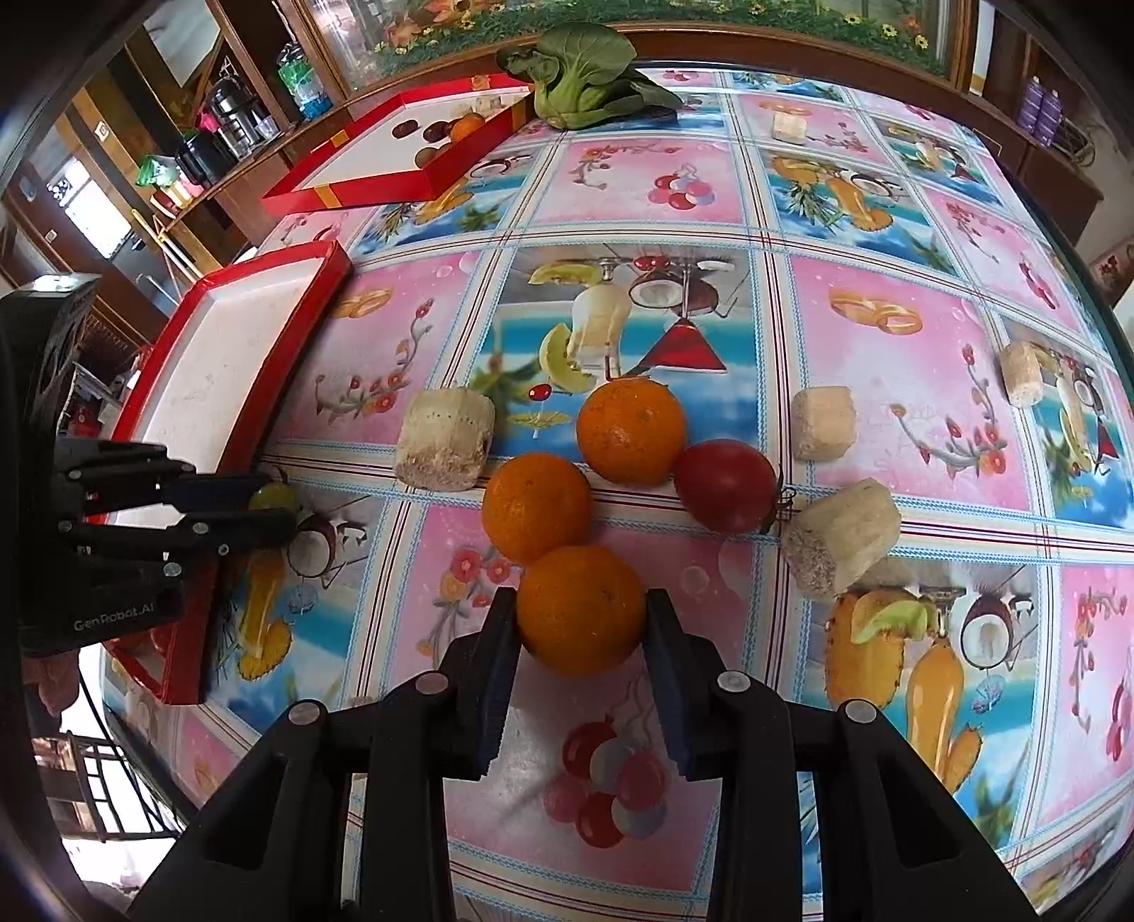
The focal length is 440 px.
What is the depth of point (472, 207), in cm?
24.6
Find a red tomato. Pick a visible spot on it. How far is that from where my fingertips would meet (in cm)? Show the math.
Where the fingertips would meet: pixel (582, 608), depth ≈ 12.9 cm
Red tomato: pixel (725, 484), depth ≈ 12.3 cm
Ahead = object depth − fingertip depth = 12.3 − 12.9 = -0.6 cm
Right of the fingertips ≈ 4.2 cm
Down from the fingertips ≈ -3.7 cm
Total distance = √(ahead² + right² + down²) = √((-0.6)² + 4.2² + (-3.7)²) = 5.6 cm
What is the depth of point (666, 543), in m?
0.14
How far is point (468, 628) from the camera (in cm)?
14.5
